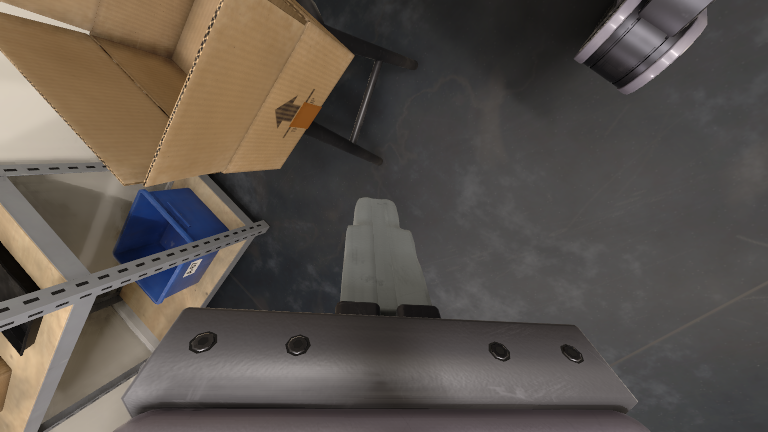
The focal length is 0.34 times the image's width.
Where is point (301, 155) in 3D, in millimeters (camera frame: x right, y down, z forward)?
(-304, -223, 1042)

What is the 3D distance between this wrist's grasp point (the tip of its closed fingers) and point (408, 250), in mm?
48

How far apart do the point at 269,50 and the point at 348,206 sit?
0.723m

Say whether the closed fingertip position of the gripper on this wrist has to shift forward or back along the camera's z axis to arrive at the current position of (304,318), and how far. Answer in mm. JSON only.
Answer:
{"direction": "back", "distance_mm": 91}

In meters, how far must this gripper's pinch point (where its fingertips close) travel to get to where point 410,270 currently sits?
0.060

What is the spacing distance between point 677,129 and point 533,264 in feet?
1.570

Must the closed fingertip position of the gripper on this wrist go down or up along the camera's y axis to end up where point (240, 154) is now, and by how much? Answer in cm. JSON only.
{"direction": "up", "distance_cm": 9.5}

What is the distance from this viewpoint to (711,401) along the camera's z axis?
79.3 centimetres

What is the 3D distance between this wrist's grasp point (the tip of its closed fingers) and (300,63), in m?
0.323

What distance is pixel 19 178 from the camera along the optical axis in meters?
0.748

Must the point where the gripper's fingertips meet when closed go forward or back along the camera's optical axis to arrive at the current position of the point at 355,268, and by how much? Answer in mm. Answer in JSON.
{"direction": "back", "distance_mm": 59}

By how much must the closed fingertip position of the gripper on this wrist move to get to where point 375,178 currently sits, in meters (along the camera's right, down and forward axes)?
(-0.023, -0.131, 0.817)

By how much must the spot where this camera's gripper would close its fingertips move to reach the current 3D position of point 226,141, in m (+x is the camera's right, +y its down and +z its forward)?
(-0.203, -0.102, 0.222)

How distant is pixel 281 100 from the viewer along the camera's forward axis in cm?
40.4

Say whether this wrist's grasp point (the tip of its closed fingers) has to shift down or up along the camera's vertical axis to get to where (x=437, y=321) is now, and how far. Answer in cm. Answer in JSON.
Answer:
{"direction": "down", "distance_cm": 2.2}

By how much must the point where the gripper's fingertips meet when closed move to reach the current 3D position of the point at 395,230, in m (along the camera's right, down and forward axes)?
(0.011, 0.003, -0.034)

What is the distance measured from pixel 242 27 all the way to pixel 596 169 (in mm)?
867

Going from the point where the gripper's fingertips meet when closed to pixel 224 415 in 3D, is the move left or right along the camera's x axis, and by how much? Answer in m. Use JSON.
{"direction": "left", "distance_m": 0.019}

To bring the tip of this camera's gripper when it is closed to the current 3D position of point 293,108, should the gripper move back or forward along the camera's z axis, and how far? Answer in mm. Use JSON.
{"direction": "forward", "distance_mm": 286}

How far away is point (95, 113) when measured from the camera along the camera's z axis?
0.356 m
